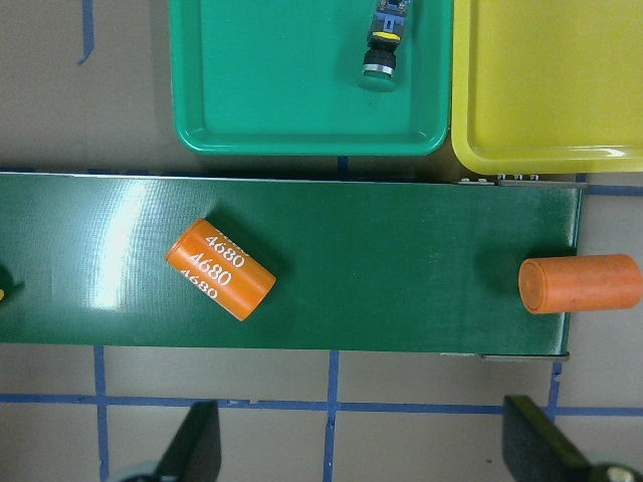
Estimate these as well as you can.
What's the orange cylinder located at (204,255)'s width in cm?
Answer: 4.8 cm
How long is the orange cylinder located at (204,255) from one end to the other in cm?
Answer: 8.4 cm
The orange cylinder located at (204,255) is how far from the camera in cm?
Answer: 38.1 cm
